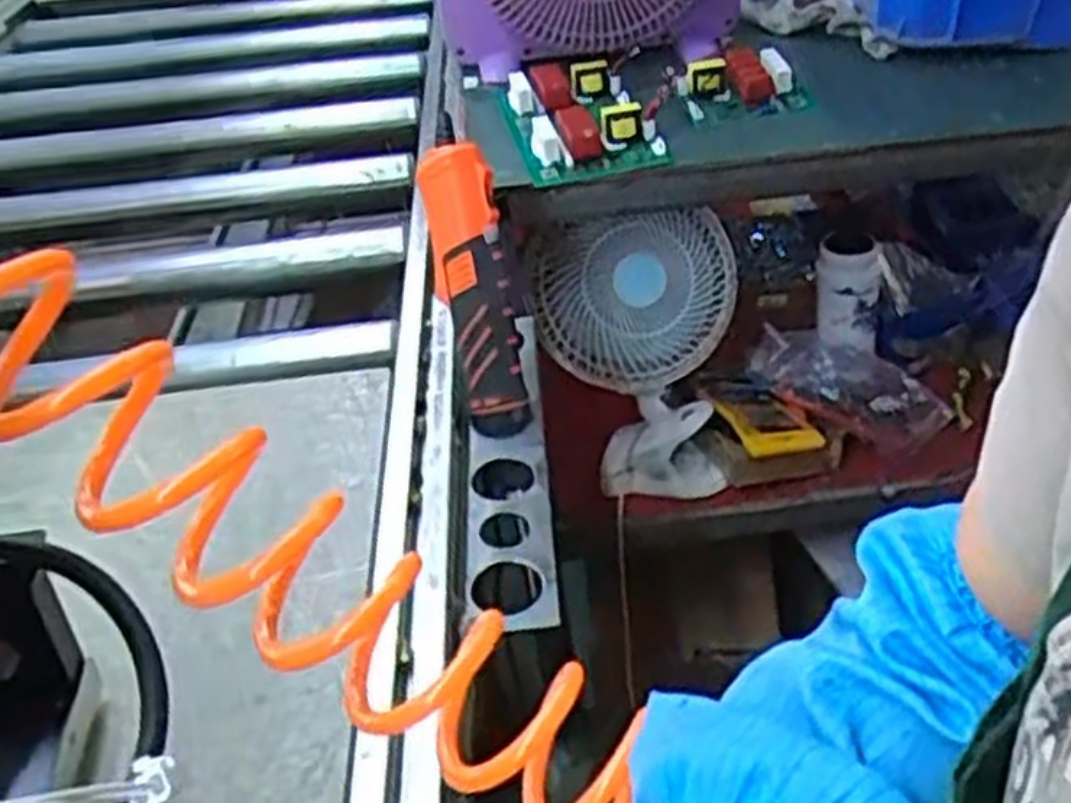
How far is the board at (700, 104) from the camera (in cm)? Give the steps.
Endpoints: (509, 131), (800, 82)
True size ≈ 27.7 cm
Apparent size = √((800 − 509)² + (131 − 82)²) = 295 px
Focal length ≈ 1060 px
Depth = focal length × true size / apparent size = 1060 × 27.7 / 295 = 99.5 cm
